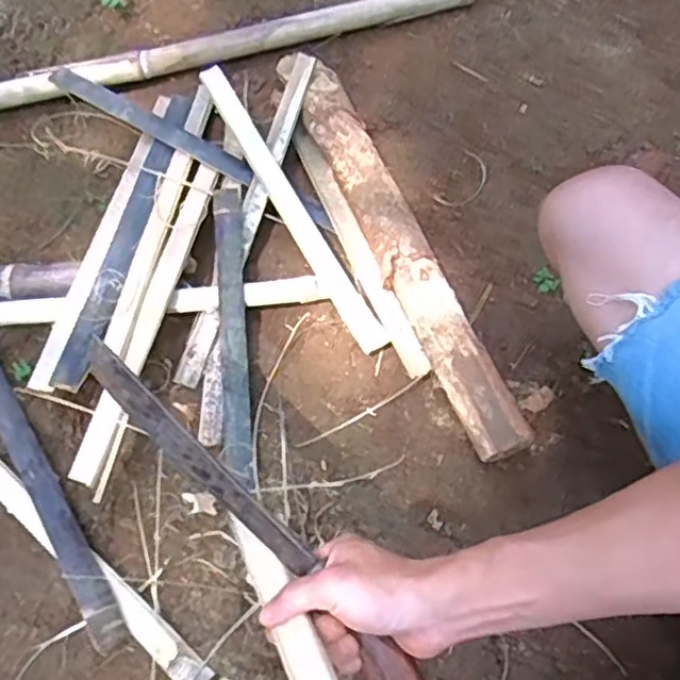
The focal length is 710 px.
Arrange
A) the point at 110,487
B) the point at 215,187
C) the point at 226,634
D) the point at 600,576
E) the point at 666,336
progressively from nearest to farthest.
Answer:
1. the point at 600,576
2. the point at 666,336
3. the point at 226,634
4. the point at 110,487
5. the point at 215,187

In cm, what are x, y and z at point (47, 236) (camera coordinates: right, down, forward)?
(-37.0, -13.2, 91.6)

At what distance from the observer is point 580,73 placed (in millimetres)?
951

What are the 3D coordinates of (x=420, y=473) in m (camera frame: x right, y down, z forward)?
(0.090, 0.145, 0.775)

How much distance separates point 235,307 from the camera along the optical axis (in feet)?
2.759

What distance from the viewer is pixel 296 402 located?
0.823m

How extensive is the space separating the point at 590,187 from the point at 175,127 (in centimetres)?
58.8

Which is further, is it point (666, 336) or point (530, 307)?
point (530, 307)

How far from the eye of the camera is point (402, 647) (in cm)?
47.4

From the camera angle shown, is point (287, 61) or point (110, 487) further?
point (287, 61)

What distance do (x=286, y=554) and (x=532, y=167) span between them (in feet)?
2.033

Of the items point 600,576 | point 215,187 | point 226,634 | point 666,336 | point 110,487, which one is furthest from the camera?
point 215,187

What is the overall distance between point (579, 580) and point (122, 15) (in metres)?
0.989

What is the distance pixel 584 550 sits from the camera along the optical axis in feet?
1.382

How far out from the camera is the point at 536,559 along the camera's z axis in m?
0.431

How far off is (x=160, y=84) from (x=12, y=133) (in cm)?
20.6

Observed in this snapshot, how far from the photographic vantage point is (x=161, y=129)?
94.1 centimetres

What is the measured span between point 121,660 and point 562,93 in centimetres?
86.5

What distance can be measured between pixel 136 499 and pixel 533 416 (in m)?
0.451

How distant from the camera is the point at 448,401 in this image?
2.621ft

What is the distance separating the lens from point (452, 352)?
2.517ft

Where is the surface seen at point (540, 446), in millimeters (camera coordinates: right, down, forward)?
(223, 118, 778)
